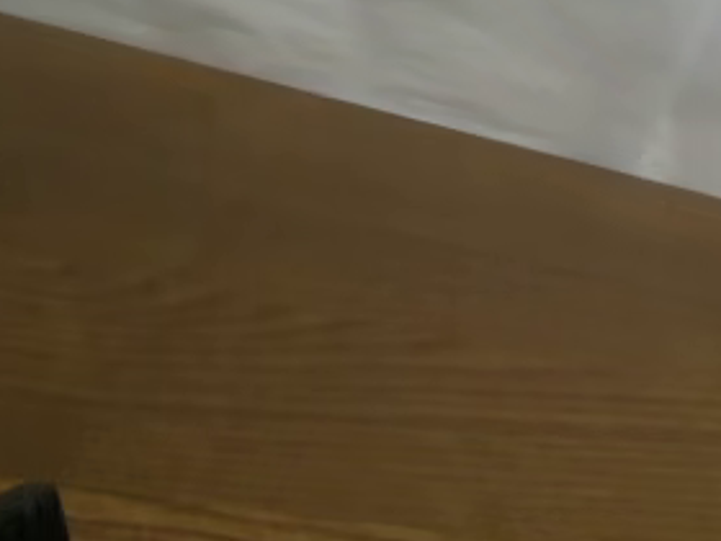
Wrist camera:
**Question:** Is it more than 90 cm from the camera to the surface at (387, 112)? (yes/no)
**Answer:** No.

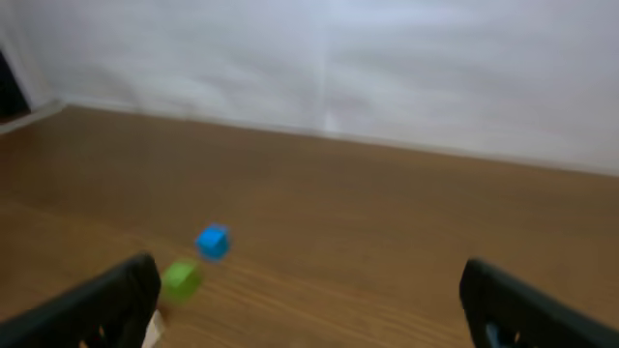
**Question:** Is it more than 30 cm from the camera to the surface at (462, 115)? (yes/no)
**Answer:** Yes.

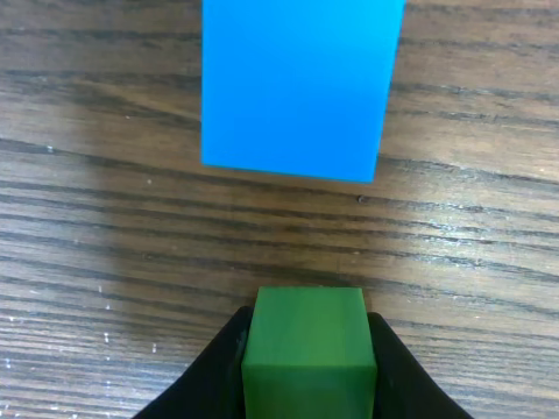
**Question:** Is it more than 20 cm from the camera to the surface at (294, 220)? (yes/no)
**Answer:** No.

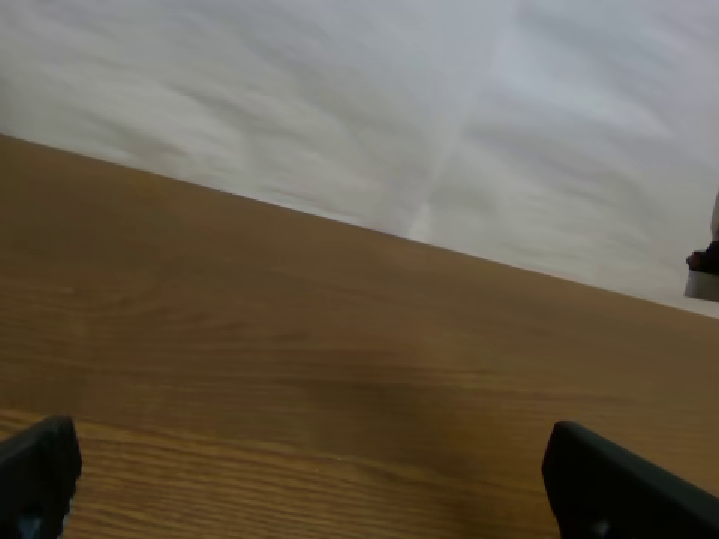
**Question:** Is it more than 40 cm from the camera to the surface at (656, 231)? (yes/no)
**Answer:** Yes.

